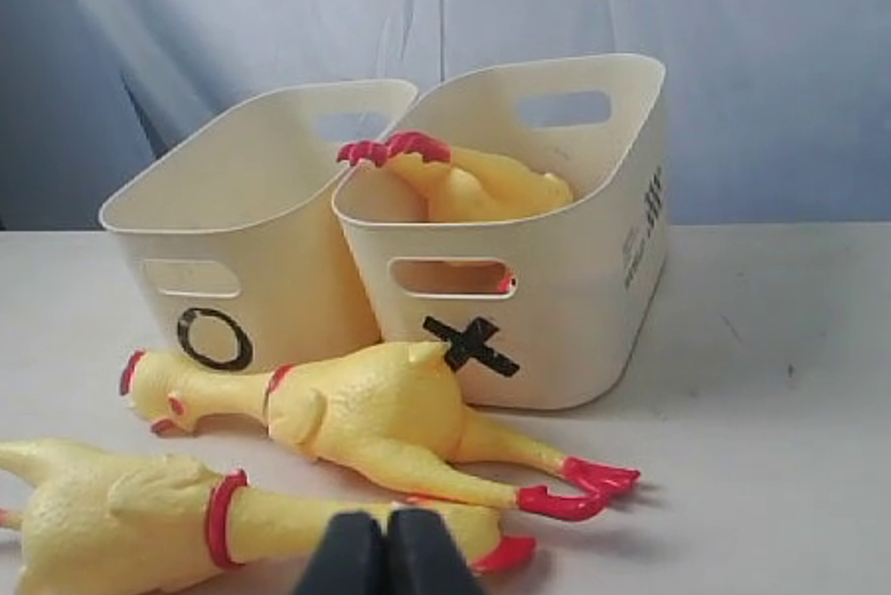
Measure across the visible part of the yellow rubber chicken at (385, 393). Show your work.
Actual size: about 8.0 cm
Endpoints: (371, 479), (394, 343)
Size in the image = sqrt((394 - 371)^2 + (479 - 343)^2) = 138 px
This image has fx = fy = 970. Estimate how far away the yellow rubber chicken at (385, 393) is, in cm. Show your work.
Distance from the camera = focal length * actual size / size in the image = 970 * 8.0 / 138 = 56.2 cm
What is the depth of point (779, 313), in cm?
64.1
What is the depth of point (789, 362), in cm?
59.7
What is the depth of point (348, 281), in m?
0.650
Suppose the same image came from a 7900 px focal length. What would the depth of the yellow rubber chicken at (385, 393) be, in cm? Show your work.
Distance from the camera = focal length * actual size / size in the image = 7900 * 8.0 / 138 = 458.0 cm
